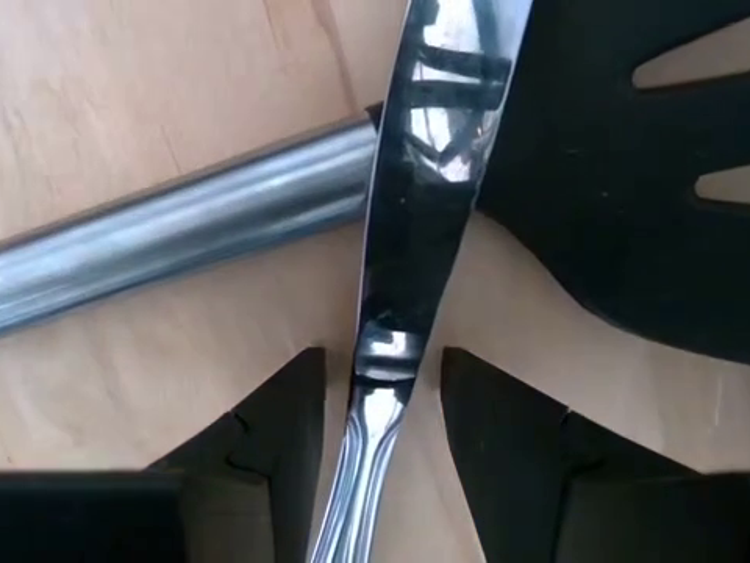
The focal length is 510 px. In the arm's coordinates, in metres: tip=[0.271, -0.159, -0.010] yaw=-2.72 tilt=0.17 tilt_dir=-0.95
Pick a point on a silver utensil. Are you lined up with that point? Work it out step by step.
Silver utensil: at (461, 39)
Where the gripper would land: (385, 374)
Offset right in the picture ≈ 0.010 m
Offset up in the picture ≈ 0.062 m
Picture right, in the arm's axes = (cos(yaw), sin(yaw)) = (cos(-2.72), sin(-2.72)) = (-0.912, -0.409)
Picture up, in the arm's axes = (-sin(yaw), cos(yaw)) = (0.409, -0.912)
Move = offset right * picture right + offset up * picture up = 0.010 * (-0.912, -0.409) + 0.062 * (0.409, -0.912) = (0.016, -0.061) m
New position = tip + move = (0.271, -0.159) + (0.016, -0.061) = (0.287, -0.220) m
Length of the move = sqrt(0.016^2 + (-0.061)^2) = 0.063 m
Lined up (within 0.02 m)? 0.063 >= 0.02, so no
